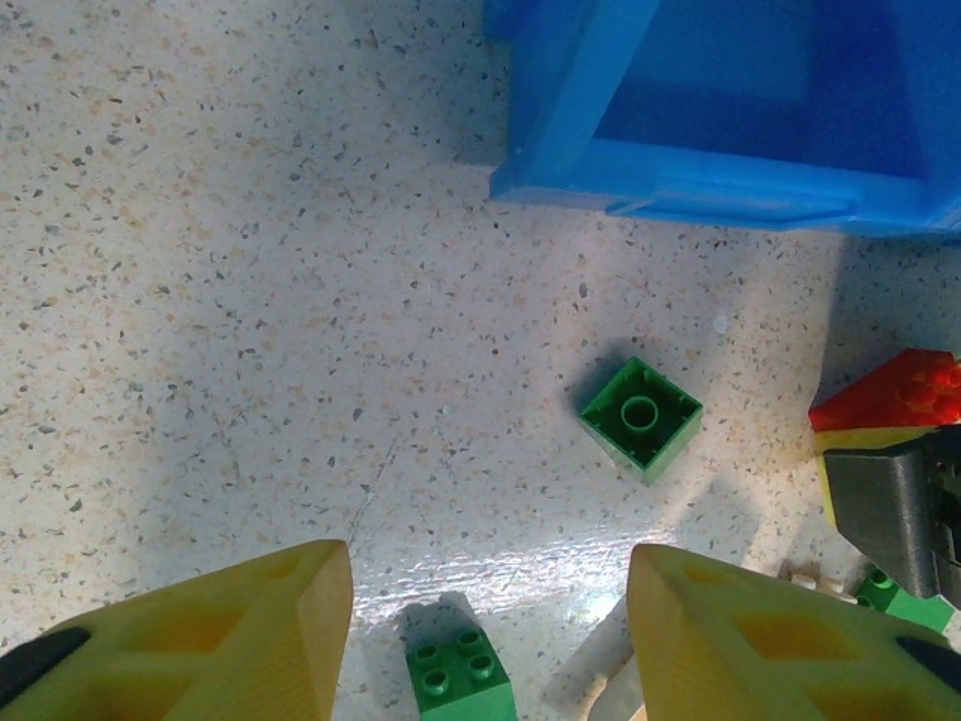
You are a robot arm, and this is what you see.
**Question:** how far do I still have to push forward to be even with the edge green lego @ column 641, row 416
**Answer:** 4.5 in

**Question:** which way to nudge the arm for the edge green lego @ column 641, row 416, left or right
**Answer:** right

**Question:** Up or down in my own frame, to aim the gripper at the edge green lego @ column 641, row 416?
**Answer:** down

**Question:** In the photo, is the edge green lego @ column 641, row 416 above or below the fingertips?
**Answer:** above

